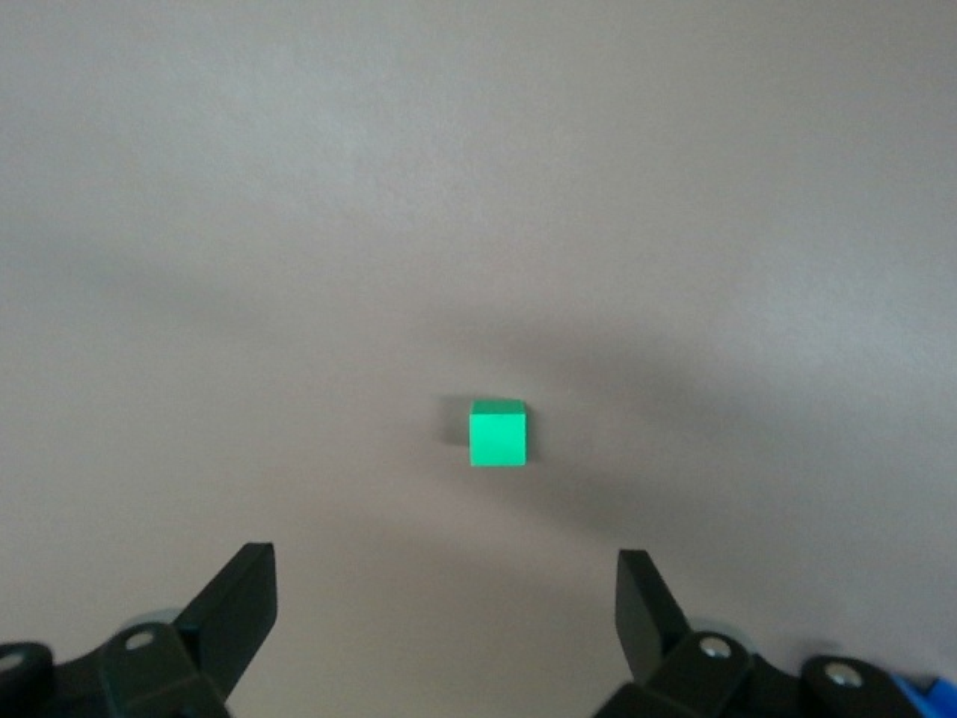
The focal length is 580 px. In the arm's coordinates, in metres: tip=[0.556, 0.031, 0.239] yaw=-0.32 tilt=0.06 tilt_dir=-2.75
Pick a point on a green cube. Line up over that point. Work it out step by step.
Green cube: at (497, 422)
Going straight down, the gripper lands at: (480, 424)
Offset right in the image ≈ 0.011 m
Offset up in the image ≈ 0.002 m
Image right, in the arm's axes = (cos(yaw), sin(yaw)) = (cos(-0.32), sin(-0.32)) = (0.949, -0.315)
Image up, in the arm's axes = (-sin(yaw), cos(yaw)) = (0.315, 0.949)
Move = offset right × image right + offset up × image up = 0.011 × (0.949, -0.315) + 0.002 × (0.315, 0.949) = (0.011, -0.002) m
New position = tip + move = (0.556, 0.031) + (0.011, -0.002) = (0.567, 0.029) m
Length of the move = √(0.011² + (-0.002)²) = 0.011 m
Lined up already (within 0.02 m)? 0.011 < 0.02, so yes
